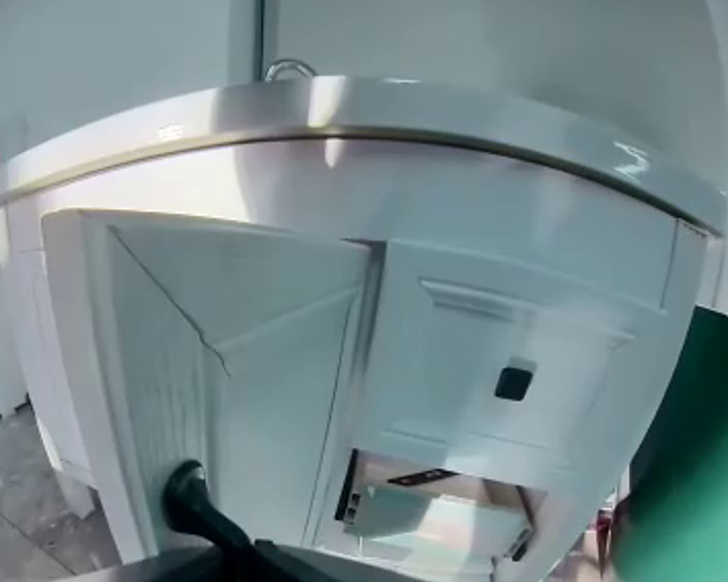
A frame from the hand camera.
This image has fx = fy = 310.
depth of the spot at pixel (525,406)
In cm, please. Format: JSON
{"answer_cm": 30.2}
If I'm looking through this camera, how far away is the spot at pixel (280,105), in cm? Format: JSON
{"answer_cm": 27.7}
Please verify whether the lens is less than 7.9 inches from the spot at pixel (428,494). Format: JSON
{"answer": false}
